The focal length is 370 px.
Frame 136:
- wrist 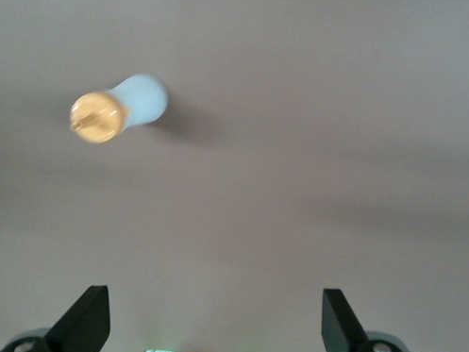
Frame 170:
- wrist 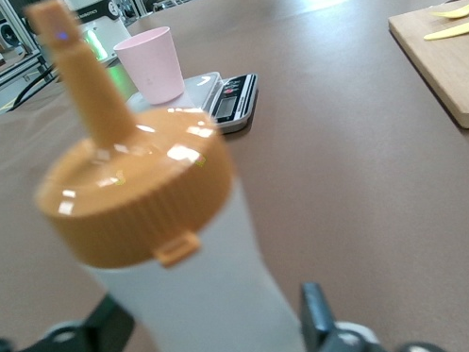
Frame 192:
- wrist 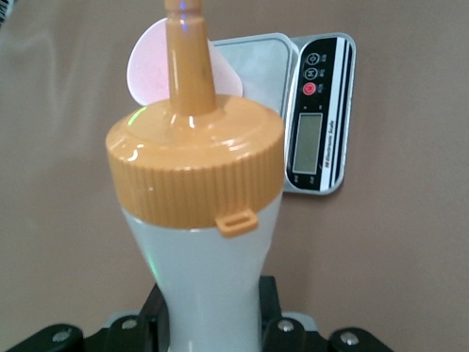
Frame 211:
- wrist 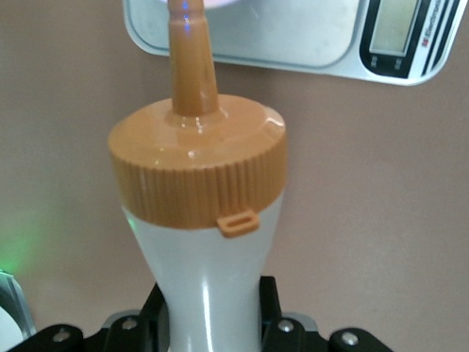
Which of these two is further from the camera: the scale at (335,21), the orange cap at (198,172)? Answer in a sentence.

Looking at the scale at (335,21) and the orange cap at (198,172), the one further back is the scale.

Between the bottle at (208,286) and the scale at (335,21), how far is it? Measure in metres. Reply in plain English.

Straight-line distance, the scale at (335,21) to the bottle at (208,286): 0.168 meters.

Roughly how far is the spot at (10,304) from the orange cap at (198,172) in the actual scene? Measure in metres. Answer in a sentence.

Measured point to point, the spot at (10,304) and the orange cap at (198,172) are 0.575 meters apart.

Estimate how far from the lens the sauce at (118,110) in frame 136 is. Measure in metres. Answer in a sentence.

The sauce at (118,110) in frame 136 has a depth from the camera of 0.386 meters.

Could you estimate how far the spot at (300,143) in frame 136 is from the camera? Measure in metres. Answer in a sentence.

Along the camera's viewing axis, the spot at (300,143) in frame 136 is 0.541 meters out.

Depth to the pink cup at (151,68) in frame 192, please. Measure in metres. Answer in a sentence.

Along the camera's viewing axis, the pink cup at (151,68) in frame 192 is 0.296 meters out.

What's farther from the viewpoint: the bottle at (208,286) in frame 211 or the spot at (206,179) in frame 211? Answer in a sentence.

Between the bottle at (208,286) in frame 211 and the spot at (206,179) in frame 211, the greater distance from the camera belongs to the bottle at (208,286) in frame 211.

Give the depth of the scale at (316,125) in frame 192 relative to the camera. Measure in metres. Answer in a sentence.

From where the picture was taken, the scale at (316,125) in frame 192 is about 0.320 meters away.

